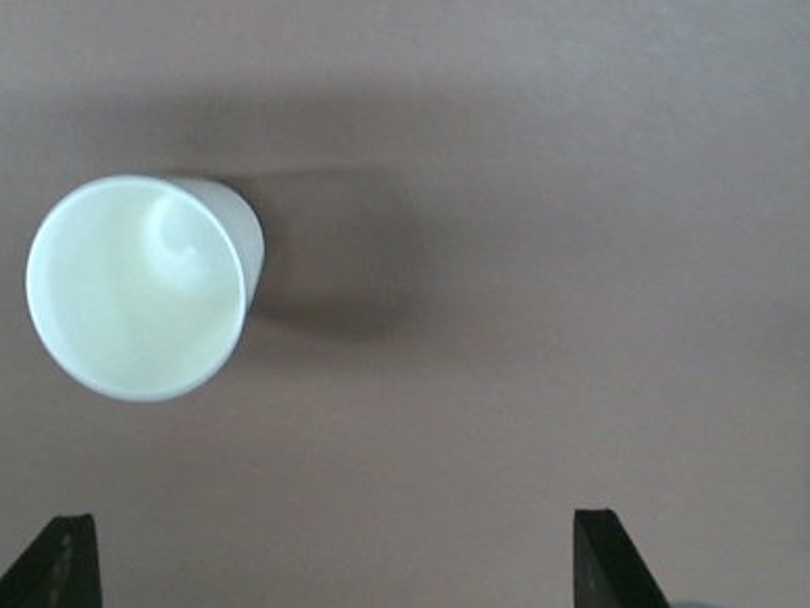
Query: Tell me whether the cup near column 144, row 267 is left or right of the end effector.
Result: Left.
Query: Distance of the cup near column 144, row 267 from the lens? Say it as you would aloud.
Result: Thirty-four centimetres.
